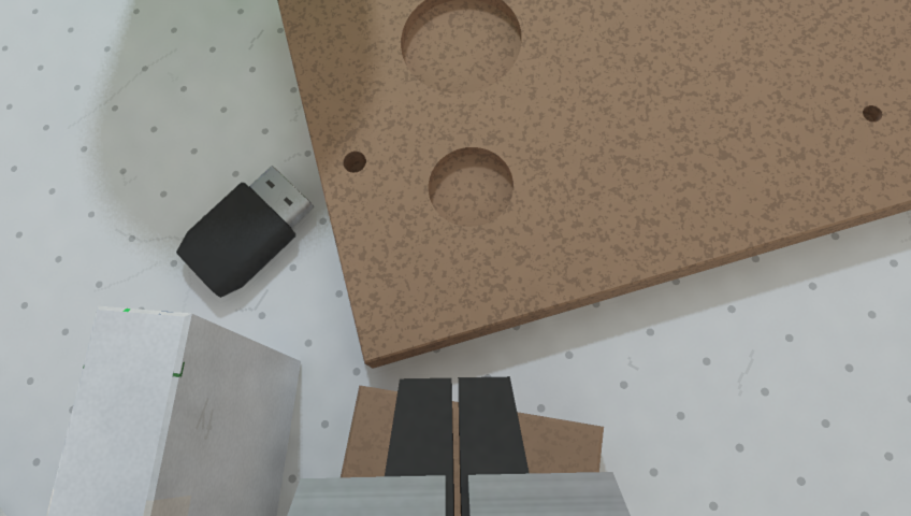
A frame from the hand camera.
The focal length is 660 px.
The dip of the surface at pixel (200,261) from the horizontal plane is 7°.
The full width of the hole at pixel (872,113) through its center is 0.5 centimeters.
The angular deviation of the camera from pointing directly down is 17°.
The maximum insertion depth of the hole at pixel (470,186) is 0.5 centimeters.
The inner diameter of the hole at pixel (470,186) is 2.3 centimeters.
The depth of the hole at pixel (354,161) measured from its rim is 0.7 centimeters.
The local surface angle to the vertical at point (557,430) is 90°.
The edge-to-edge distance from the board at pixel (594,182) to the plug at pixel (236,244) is 0.5 centimeters.
